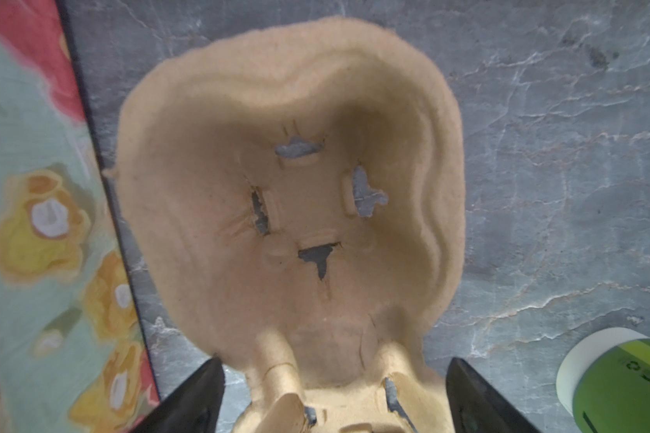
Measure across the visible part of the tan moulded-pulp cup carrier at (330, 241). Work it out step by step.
Physical span ≈ 10.4 cm
Endpoints: (137, 241), (464, 241)
Span in pixels = 464 - 137 = 327 px
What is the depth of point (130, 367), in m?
0.126
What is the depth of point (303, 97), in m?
0.078
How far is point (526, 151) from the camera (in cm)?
12.7
